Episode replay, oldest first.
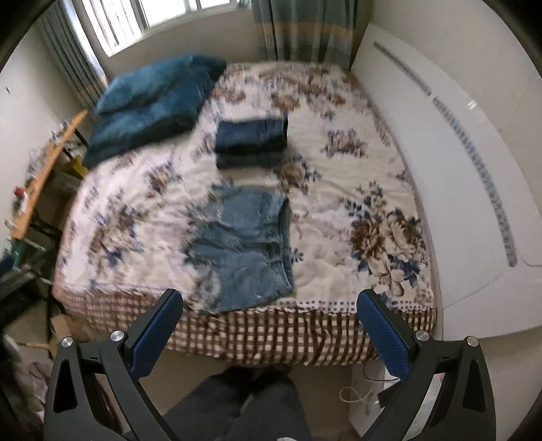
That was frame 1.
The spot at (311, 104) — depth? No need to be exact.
35 inches
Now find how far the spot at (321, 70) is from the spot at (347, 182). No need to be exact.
38 inches
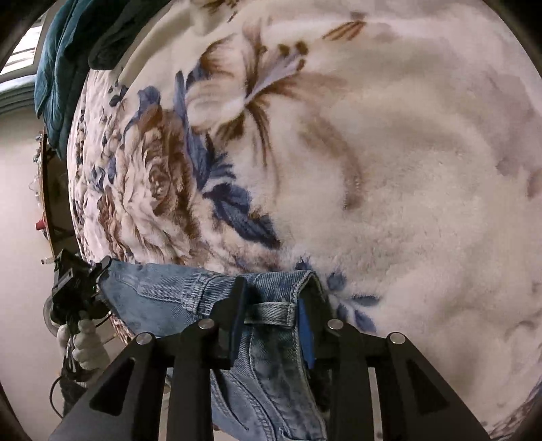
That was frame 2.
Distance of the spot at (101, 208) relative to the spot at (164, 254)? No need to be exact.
8 inches
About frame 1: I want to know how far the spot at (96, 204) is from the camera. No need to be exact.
29 inches
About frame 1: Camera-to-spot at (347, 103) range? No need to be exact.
36 inches
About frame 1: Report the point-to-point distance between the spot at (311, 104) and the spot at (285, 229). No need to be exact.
28 inches
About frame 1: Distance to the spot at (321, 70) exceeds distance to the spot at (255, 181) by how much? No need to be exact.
13 inches
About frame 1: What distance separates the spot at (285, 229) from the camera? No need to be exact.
26 inches
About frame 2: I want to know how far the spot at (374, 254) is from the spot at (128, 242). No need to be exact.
10 inches
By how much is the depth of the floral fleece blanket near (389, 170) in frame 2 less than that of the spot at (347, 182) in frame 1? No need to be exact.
25 inches
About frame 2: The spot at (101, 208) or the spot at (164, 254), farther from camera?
The spot at (101, 208)
